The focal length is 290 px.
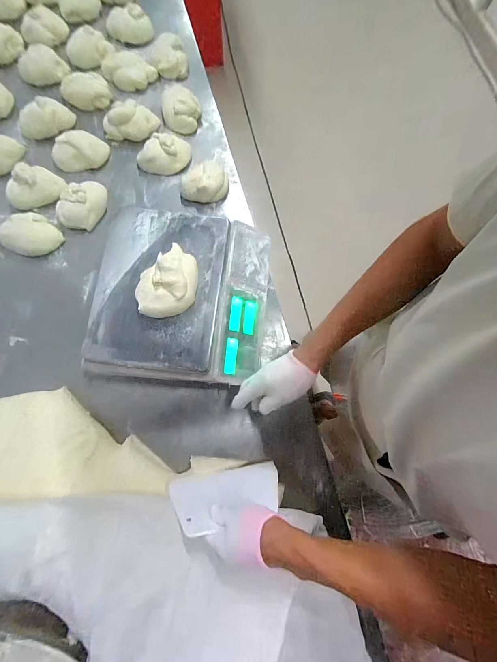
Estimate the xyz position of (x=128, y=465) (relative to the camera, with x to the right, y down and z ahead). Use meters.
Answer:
(-0.227, 0.255, 0.544)

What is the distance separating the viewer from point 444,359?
11.09 inches

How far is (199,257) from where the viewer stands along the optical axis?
1.779ft

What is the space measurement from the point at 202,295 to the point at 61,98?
27.28 inches

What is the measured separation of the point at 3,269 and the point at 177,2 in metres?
0.935

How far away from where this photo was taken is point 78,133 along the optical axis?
68.8cm

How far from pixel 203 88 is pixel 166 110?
0.488 ft

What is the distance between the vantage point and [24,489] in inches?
18.89

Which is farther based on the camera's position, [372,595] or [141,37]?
[141,37]

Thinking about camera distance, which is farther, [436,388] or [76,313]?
[76,313]

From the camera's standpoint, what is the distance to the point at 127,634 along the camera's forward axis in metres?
0.373

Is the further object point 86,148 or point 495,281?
point 86,148

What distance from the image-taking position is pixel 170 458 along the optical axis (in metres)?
0.570

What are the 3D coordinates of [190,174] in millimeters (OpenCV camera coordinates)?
(-134, -361, 661)

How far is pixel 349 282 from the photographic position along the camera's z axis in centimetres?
144.5

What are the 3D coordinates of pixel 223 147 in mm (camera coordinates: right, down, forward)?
(-65, -472, 739)

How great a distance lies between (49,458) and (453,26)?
3.055 m

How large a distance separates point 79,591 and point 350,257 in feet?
4.715

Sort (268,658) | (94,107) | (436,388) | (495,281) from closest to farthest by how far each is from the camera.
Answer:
(495,281) → (436,388) → (268,658) → (94,107)

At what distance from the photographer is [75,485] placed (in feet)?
1.629

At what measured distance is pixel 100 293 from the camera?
53.9 cm

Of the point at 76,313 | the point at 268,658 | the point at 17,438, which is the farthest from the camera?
the point at 76,313

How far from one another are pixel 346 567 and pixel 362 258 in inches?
52.61
